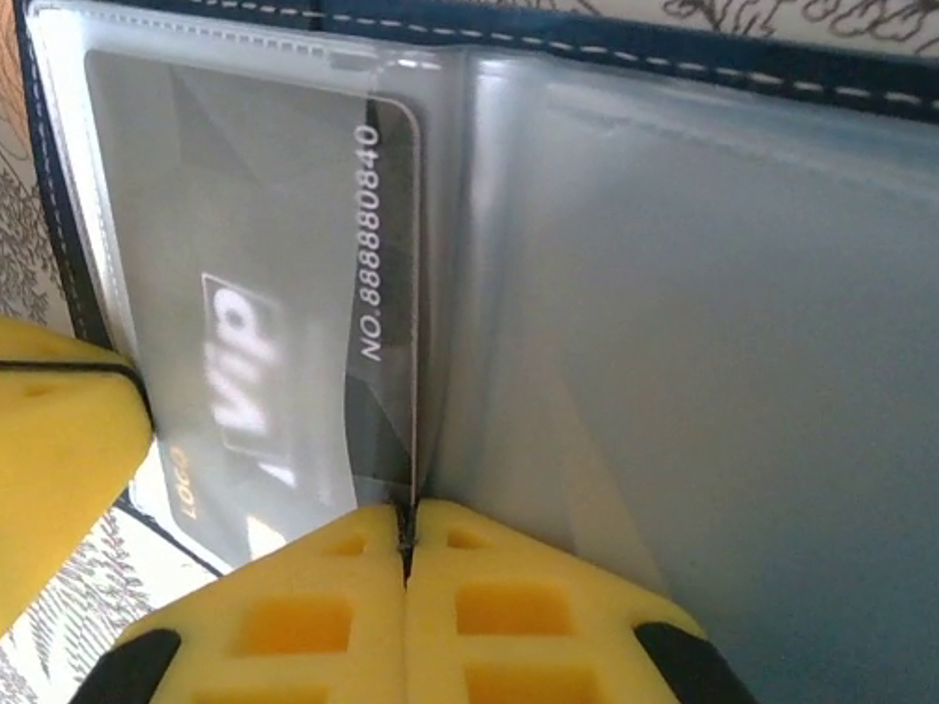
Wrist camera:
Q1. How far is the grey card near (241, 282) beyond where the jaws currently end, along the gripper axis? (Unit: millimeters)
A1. 13 millimeters

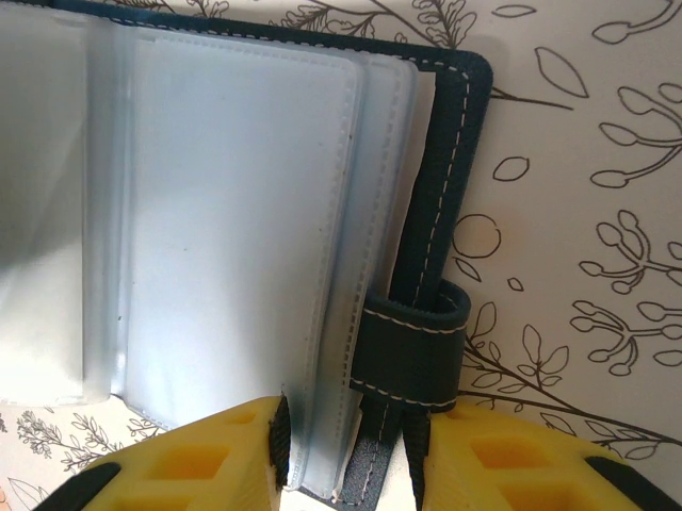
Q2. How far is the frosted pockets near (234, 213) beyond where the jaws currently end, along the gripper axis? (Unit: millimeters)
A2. 11 millimeters

